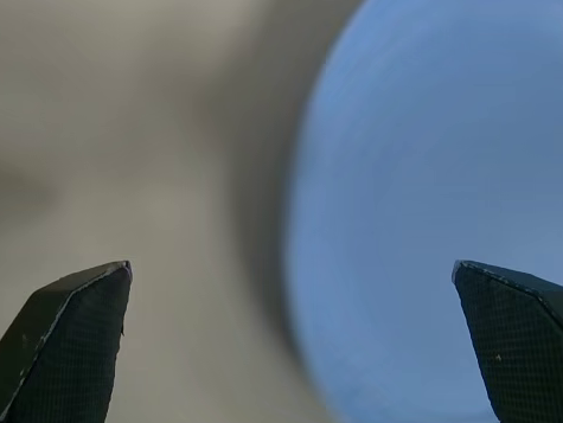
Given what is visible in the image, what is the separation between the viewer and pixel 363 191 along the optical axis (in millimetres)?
153

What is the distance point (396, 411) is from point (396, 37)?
0.123 meters

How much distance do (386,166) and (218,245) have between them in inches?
2.40

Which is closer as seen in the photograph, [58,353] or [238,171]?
[58,353]

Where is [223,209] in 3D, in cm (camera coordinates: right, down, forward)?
(-1.7, -0.1, 13.8)

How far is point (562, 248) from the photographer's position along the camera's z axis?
202mm

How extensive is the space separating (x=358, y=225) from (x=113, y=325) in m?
0.086

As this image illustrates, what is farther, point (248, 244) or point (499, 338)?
point (248, 244)

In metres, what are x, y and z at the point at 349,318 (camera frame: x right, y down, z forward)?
(0.021, 0.034, 0.149)

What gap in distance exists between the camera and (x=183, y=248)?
13.2 cm

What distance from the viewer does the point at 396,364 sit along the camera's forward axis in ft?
0.513

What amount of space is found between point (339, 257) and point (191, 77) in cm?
7.0

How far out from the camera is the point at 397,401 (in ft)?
0.512

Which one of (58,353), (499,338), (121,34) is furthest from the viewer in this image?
(121,34)

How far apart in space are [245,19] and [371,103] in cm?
4.6

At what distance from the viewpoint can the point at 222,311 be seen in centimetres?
13.8

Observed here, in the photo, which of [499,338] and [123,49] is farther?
[123,49]

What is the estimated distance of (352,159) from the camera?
149 millimetres

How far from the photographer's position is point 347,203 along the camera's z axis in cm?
14.9

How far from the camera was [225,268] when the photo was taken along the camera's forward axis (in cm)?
13.9

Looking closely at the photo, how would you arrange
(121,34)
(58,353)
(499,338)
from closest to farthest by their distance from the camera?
(58,353) → (499,338) → (121,34)

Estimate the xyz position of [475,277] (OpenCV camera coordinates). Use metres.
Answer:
(0.039, 0.014, 0.097)

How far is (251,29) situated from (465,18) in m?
0.078
